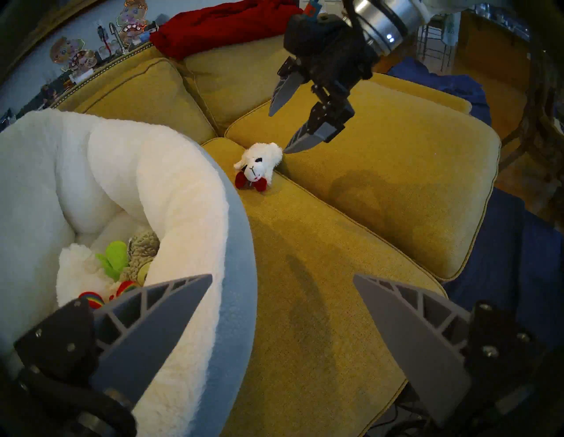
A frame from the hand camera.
Please compute the straight-line distance between point 208,42 and point 125,130.
A. 158.9cm
B. 50.0cm
C. 108.1cm
D. 73.5cm

B. 50.0cm

Please compute the straight-line distance between point 213,51 and point 168,246.
A. 37.6cm
B. 68.1cm

B. 68.1cm

Please compute the straight-line distance between point 187,77 and point 318,388.
A. 294.1cm
B. 81.9cm
C. 557.2cm
D. 155.2cm

B. 81.9cm

Does point 213,51 appear deeper in the image than point 318,388?
A. Yes
B. No

A. Yes

Depth-wise, point 168,246 or point 208,42: which comes first?
A. point 168,246
B. point 208,42

A. point 168,246

Which is at a greater distance from the camera, point 187,77 or point 125,130?
A. point 187,77
B. point 125,130

A. point 187,77

